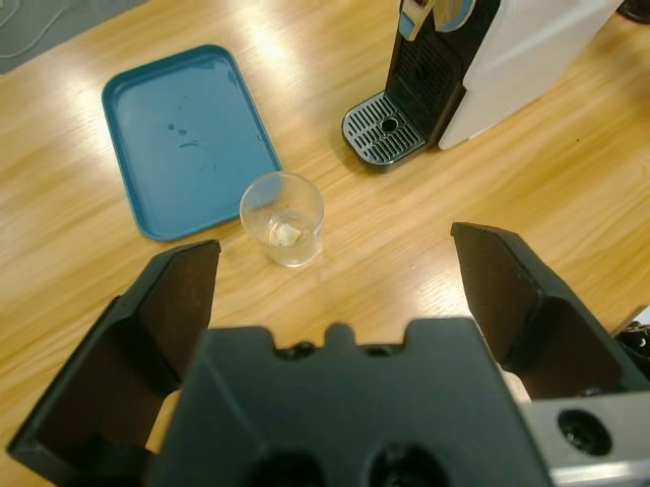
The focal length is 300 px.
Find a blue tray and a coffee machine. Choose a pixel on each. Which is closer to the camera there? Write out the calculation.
Blue tray: at (188, 134), depth ≈ 36.7 cm
Coffee machine: at (472, 60), depth ≈ 23.7 cm
Depths: 23.7 < 36.7
Closer: coffee machine
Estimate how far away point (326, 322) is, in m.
0.320
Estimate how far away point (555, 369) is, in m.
0.074
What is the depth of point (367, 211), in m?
0.350
